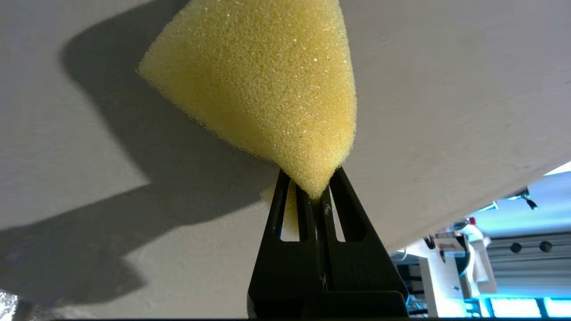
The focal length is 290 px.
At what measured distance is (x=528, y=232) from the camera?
347.6 centimetres

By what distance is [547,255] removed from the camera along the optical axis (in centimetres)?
334.6

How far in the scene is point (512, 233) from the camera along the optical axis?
3.574 meters

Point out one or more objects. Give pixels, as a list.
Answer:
- sponge (268,89)

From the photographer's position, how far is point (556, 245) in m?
3.308

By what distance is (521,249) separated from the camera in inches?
137.80
